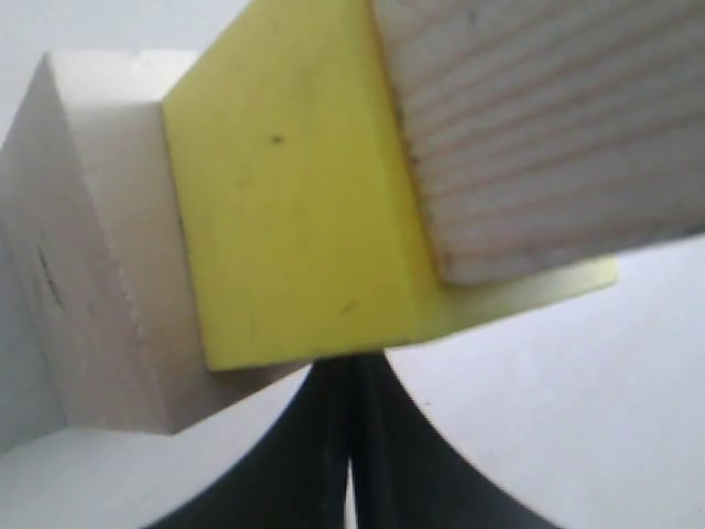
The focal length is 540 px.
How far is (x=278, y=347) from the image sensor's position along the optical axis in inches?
3.64

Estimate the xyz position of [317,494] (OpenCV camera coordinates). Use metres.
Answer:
(-0.004, 0.030, 0.064)

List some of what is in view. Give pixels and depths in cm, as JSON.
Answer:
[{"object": "yellow cube", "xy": [286, 220], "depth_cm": 8.5}]

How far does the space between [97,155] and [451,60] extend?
75mm

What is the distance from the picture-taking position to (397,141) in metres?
0.070

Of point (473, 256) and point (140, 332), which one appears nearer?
point (473, 256)

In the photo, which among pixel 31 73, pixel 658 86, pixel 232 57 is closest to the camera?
pixel 658 86

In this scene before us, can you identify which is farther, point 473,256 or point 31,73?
point 31,73

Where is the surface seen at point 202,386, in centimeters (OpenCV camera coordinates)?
(-2.9, 2.9, 10.8)

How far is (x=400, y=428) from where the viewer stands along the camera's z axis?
0.082 m

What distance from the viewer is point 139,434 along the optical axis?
17.4cm

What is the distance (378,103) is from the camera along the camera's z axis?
0.228 ft

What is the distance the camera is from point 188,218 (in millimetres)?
109

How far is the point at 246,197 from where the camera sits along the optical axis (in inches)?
3.62

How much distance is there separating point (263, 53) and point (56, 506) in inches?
5.76

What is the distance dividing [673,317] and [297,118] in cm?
48.5

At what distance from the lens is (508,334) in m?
0.312

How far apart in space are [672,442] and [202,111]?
0.443 meters
